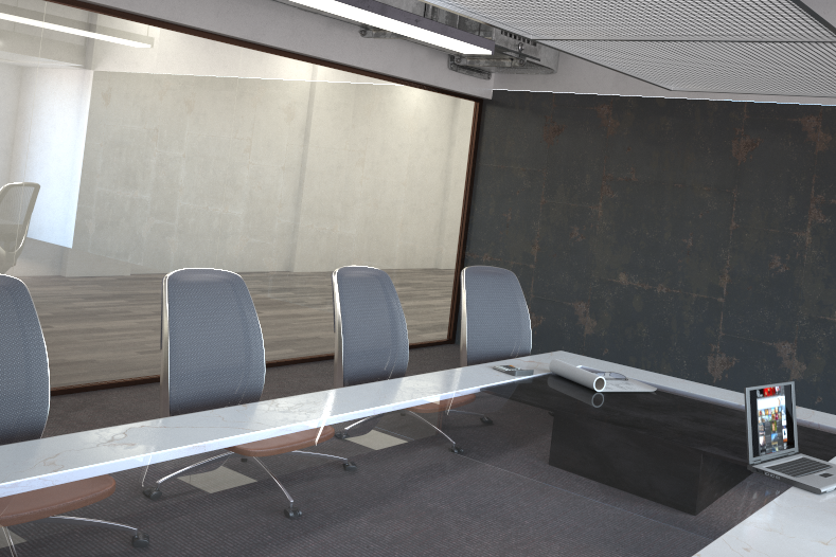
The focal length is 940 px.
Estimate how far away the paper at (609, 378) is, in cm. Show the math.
Edge pixels: (549, 369), (655, 391)
Actual size ~ 51.9 cm
Apparent size = sqrt((655 - 549)**2 + (391 - 369)**2) = 108 px
Distance from the camera = focal length * actual size / apparent size = 940 * 51.9 / 108 = 451.7 cm
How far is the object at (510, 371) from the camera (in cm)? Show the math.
Edge pixels: (492, 367), (533, 374)
Actual size ~ 19.7 cm
Apparent size = sqrt((533 - 492)**2 + (374 - 367)**2) = 42 px
Distance from the camera = focal length * actual size / apparent size = 940 * 19.7 / 42 = 440.9 cm
